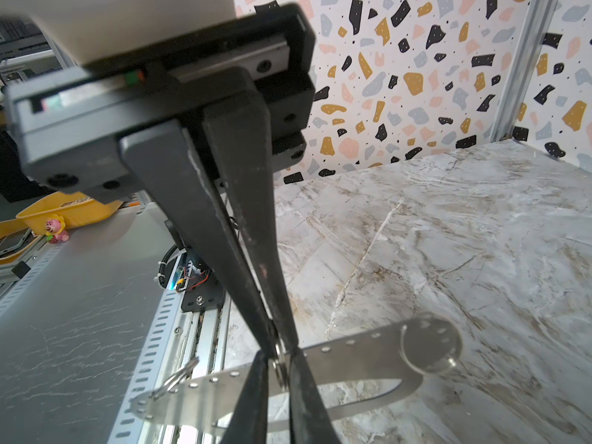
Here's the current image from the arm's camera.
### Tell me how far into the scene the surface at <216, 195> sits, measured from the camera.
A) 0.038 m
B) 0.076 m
B

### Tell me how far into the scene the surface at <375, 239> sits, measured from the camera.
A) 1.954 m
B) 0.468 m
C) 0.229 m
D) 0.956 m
B

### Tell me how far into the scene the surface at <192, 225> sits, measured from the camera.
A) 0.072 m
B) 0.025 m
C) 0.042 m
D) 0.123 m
A

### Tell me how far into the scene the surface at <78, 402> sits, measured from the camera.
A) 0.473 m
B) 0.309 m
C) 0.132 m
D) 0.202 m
B

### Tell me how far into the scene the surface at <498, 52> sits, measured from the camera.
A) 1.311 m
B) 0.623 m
B

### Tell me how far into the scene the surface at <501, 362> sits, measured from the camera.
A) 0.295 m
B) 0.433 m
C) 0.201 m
A

